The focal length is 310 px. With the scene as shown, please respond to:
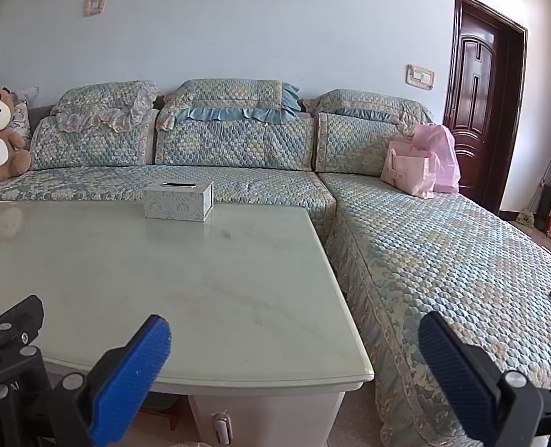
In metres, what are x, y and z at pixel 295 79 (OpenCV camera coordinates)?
(0.120, -0.971, 1.906)

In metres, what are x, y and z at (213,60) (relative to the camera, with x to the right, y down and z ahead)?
(-0.426, -1.079, 1.805)

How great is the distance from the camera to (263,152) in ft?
5.520

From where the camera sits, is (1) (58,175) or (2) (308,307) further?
(1) (58,175)

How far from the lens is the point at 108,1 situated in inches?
61.06

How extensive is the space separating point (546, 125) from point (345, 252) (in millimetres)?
3004

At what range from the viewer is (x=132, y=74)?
5.815 ft

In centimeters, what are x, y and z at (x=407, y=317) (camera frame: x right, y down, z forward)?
(29.1, 20.8, 61.4)

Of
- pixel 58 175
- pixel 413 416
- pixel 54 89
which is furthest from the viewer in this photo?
pixel 54 89

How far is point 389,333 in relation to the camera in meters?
0.656

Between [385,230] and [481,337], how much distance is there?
0.539 m

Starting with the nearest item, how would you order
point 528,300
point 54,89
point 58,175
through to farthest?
point 528,300 < point 58,175 < point 54,89

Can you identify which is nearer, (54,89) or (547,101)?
(54,89)

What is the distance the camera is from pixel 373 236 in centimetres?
94.8

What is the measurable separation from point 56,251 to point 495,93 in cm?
340.2

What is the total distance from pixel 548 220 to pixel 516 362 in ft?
9.838

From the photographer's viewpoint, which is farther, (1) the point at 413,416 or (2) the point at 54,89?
(2) the point at 54,89

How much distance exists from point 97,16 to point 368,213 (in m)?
2.282

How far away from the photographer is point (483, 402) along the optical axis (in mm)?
63

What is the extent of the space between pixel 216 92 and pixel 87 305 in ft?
5.053

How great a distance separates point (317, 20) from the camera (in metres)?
1.769

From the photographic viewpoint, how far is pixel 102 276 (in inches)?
21.77

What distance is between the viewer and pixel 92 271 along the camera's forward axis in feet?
1.863
